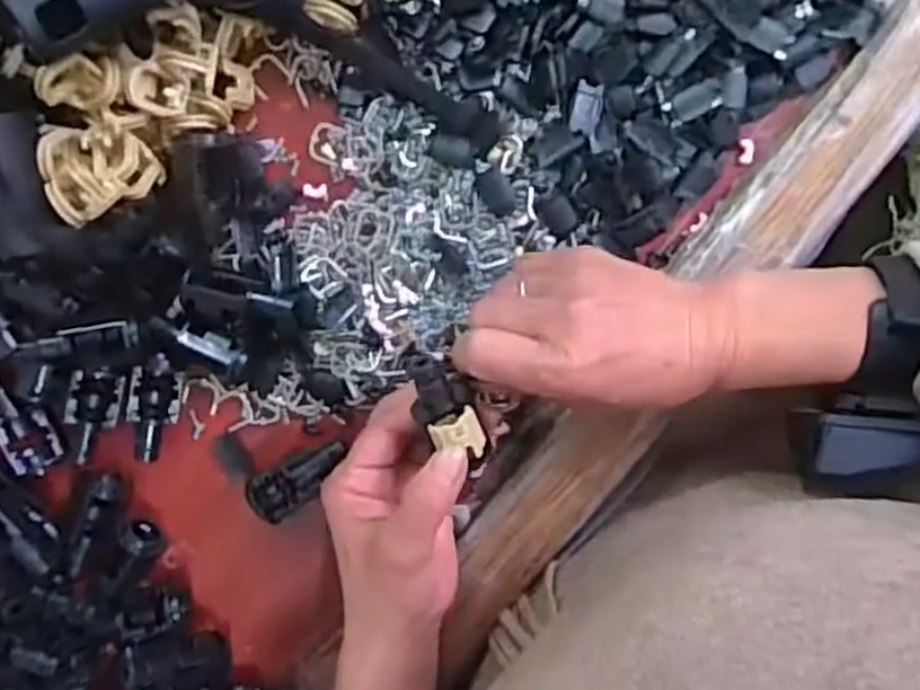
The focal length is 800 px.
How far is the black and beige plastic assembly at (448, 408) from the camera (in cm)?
34.1
